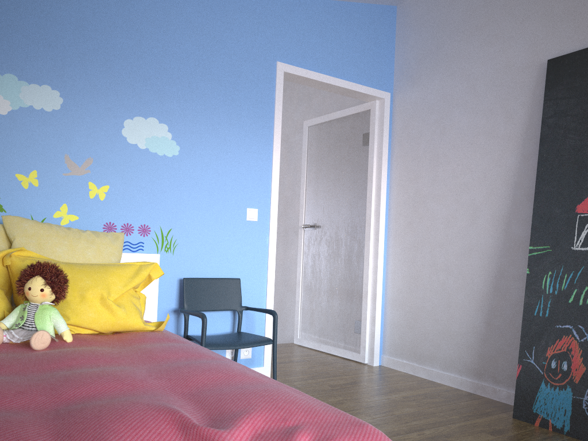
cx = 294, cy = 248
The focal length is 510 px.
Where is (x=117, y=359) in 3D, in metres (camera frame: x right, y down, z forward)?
(-0.60, 0.37, 1.72)

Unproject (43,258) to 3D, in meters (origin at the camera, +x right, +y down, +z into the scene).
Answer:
(-1.09, 0.04, 2.21)

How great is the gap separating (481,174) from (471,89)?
59 centimetres

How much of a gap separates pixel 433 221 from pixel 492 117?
0.79m

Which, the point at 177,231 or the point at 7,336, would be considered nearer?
the point at 7,336

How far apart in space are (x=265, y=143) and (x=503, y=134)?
1.51 meters

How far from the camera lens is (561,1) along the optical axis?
2.88 metres

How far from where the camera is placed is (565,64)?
9.20ft

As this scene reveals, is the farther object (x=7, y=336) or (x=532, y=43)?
(x=532, y=43)

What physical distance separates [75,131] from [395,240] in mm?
2352

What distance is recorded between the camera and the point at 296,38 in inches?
138

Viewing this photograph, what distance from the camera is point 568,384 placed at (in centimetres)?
255

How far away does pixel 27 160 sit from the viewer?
262cm

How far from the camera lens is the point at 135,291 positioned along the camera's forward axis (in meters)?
2.33

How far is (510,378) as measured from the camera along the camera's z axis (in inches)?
120

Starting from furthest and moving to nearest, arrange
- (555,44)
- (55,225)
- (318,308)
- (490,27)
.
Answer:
(318,308) → (490,27) → (555,44) → (55,225)

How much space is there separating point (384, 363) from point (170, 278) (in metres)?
1.84

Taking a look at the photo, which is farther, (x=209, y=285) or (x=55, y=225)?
(x=209, y=285)

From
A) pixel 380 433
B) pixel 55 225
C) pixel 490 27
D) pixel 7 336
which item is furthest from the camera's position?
pixel 490 27

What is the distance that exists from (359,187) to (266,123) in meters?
1.07

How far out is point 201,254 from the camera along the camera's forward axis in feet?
10.3

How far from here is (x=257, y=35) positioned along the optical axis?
3337 millimetres

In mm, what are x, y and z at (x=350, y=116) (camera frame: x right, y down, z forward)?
(471, -1100, 4232)
